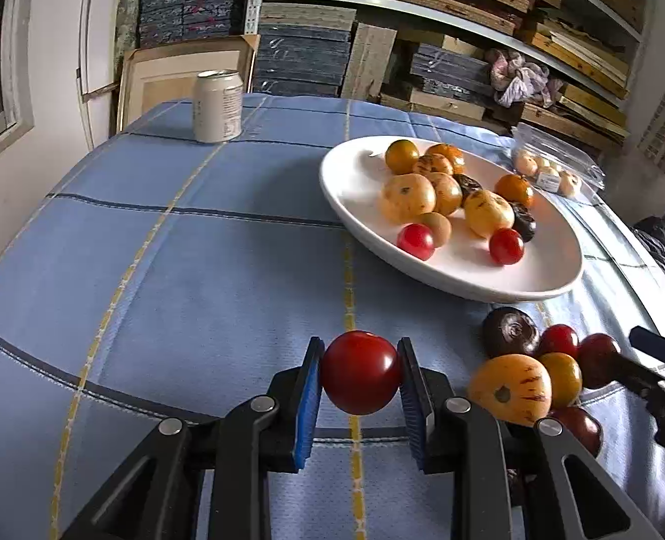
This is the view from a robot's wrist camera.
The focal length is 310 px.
the camera and the spot at <368, 338> more than 6 cm apart? Format: JSON
Answer: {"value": true}
Would you say the spot at <407, 519> or the spot at <142, 403> is farther from the camera? Format: JSON
Answer: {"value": "spot at <142, 403>"}
Find the distance between the spot at <368, 338> and the spot at <142, 403>. In centimetres, please. A rough figure will do. Format: JSON
Answer: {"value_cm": 12}
Measure how far the spot at <407, 519> and the spot at <296, 271> are from each other. In centimetres, please. A rough figure will do. Format: JSON
Answer: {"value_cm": 16}
Could you estimate how far the spot at <503, 90> is from the camera? In centimetres, please. A rough figure will do. Format: JSON
Answer: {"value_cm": 99}
Is the spot at <226, 361> in excess of 30 cm from the lens? Format: JSON
Answer: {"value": false}
Which has the lower depth value, the spot at <360, 70> or the spot at <296, 271>? Format: JSON
Answer: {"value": "spot at <296, 271>"}
